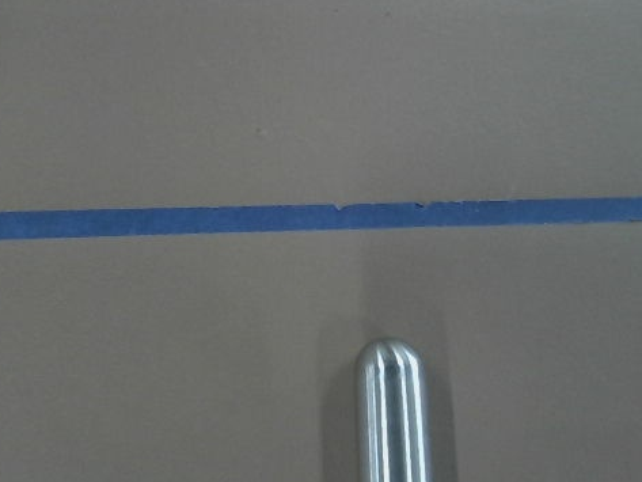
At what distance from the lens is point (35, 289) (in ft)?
0.735

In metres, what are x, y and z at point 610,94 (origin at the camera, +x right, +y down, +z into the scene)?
(0.119, -0.061, 0.257)

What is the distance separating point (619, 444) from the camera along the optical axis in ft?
0.790

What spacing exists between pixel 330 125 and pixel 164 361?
0.350ft

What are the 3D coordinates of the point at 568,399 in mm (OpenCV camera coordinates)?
(94, 60, 241)

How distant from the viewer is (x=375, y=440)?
0.730 ft

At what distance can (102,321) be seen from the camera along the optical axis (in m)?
0.225

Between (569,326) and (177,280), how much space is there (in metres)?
0.150

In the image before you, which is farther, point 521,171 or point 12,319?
point 521,171

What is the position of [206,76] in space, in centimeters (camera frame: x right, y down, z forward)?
(-4.3, -6.3, 23.9)

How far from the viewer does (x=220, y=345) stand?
229 millimetres

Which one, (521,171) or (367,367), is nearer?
(367,367)

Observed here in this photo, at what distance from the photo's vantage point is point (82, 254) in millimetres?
227

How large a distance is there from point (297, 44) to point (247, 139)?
4.3 centimetres

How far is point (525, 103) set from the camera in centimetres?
25.2

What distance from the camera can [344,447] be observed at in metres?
0.230

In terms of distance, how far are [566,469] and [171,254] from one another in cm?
16.6

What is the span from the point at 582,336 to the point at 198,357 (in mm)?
146

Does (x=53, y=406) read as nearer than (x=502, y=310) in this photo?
Yes

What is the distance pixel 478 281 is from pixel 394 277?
0.033 metres

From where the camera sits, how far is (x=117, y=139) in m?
0.233
